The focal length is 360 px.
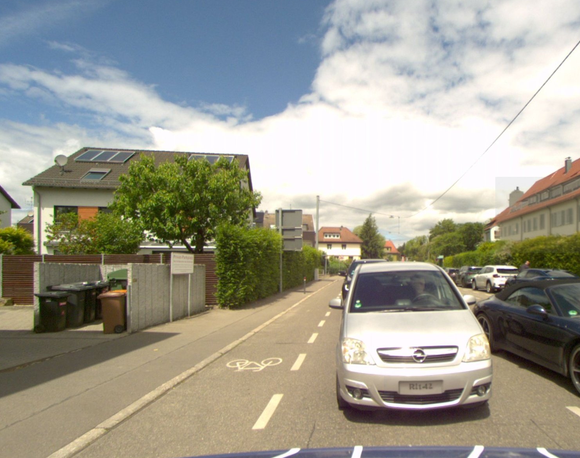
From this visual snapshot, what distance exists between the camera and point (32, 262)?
14.7 m

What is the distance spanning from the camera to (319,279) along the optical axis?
35809 mm

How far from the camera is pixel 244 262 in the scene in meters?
13.5

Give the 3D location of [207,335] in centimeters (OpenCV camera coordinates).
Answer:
(-201, 262, 909)

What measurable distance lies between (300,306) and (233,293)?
3.42 metres

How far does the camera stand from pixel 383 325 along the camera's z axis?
3.83 metres

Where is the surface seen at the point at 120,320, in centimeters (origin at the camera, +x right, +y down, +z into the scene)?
(-384, 213, 891)

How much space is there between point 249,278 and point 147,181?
496cm

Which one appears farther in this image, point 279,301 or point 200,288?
point 279,301

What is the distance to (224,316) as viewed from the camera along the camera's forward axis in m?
12.2

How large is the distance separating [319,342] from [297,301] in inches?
350

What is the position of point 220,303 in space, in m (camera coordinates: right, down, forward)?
(-2.37, 2.61, 12.87)

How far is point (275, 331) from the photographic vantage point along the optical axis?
9349 mm

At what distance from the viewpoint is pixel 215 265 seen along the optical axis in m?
13.1

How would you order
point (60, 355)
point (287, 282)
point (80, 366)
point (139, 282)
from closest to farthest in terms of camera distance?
1. point (80, 366)
2. point (60, 355)
3. point (139, 282)
4. point (287, 282)

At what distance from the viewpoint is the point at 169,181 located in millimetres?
14481

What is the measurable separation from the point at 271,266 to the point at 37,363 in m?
10.4

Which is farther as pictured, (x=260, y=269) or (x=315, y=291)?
(x=315, y=291)

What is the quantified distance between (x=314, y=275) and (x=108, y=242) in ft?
62.0

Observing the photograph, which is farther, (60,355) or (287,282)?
(287,282)

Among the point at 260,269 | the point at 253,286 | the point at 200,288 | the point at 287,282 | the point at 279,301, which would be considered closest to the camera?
the point at 200,288

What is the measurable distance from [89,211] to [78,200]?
0.97 m

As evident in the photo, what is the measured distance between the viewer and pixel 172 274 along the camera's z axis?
10.4 meters
